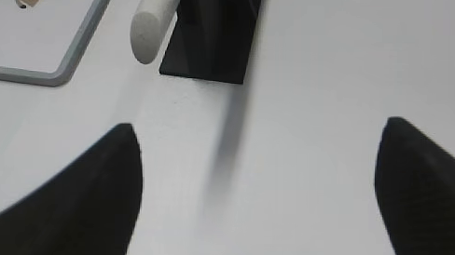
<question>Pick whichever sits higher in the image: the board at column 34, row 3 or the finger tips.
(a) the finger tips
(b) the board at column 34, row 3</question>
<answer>b</answer>
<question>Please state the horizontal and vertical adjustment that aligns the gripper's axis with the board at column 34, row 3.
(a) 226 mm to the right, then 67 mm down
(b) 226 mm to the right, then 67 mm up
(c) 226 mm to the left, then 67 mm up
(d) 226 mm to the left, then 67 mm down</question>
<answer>d</answer>
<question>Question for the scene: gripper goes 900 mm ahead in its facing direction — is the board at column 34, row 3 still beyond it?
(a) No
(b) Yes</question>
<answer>a</answer>
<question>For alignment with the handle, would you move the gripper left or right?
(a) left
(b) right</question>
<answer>a</answer>
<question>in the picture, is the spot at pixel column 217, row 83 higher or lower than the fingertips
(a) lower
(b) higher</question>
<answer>b</answer>
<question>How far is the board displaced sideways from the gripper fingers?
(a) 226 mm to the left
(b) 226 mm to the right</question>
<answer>a</answer>
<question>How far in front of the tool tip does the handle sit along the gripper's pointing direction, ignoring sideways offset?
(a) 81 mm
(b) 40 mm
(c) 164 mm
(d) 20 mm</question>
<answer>c</answer>
